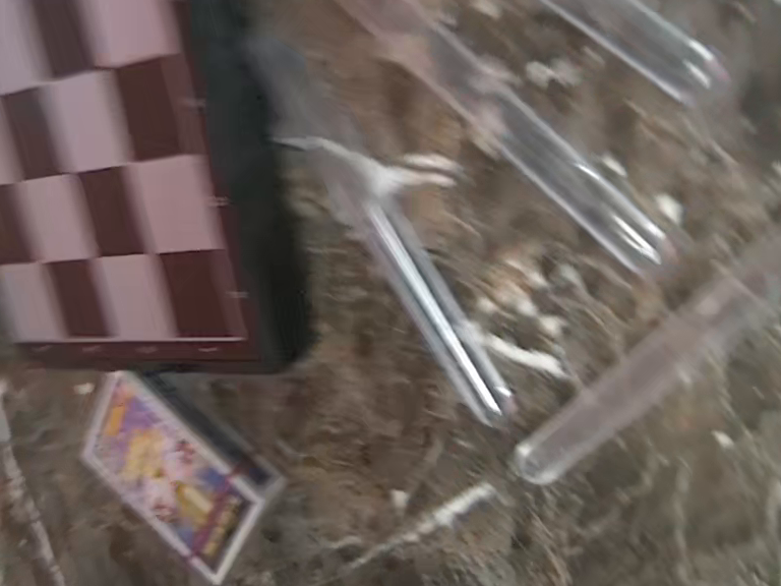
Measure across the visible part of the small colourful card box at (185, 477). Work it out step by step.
Real size ≈ 8.9 cm
Edge pixels: (99, 397), (247, 535)
Size in the image = sqrt((247 - 99)^2 + (535 - 397)^2) = 202 px
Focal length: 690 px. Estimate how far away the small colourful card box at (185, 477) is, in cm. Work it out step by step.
Distance from the camera = focal length * real size / size in the image = 690 * 8.9 / 202 = 30.4 cm
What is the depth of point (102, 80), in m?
0.242
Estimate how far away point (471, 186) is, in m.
0.227
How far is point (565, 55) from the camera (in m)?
0.202
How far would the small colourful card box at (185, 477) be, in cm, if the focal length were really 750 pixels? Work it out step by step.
Distance from the camera = focal length * real size / size in the image = 750 * 8.9 / 202 = 33.0 cm
